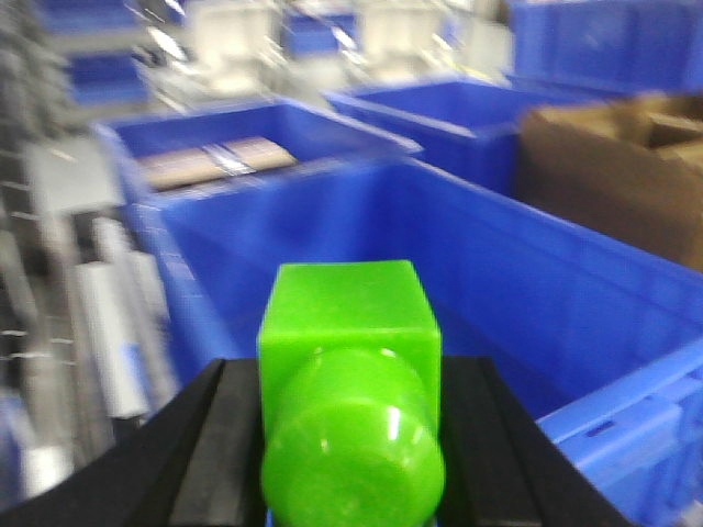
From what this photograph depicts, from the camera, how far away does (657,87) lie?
0.951 metres

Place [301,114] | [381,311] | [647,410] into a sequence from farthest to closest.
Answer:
[301,114] → [647,410] → [381,311]

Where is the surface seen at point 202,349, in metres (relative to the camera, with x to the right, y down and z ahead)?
(-0.090, 0.074, 0.362)

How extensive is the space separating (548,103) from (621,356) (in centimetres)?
71.6

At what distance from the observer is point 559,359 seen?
489 mm

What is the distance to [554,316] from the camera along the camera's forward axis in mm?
485

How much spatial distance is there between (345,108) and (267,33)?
1212mm

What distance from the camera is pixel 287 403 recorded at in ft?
0.291

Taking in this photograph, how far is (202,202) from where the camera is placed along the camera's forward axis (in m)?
0.569

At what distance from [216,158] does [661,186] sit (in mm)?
673

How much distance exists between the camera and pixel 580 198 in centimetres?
65.3

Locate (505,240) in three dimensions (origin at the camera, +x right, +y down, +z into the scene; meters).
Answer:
(0.161, 0.002, 0.522)

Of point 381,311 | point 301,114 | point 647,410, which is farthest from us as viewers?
point 301,114

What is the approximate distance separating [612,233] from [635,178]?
72 millimetres

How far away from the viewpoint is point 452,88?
118.5 centimetres

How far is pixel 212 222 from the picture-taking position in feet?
1.900

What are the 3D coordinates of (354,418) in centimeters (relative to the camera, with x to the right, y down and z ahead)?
(0.2, 2.7, 8.2)

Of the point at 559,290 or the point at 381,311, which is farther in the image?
the point at 559,290

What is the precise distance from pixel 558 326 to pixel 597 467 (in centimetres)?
23.4

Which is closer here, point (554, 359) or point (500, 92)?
point (554, 359)

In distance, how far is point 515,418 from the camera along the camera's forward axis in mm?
89

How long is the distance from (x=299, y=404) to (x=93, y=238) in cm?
90.0

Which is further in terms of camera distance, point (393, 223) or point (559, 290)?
point (393, 223)
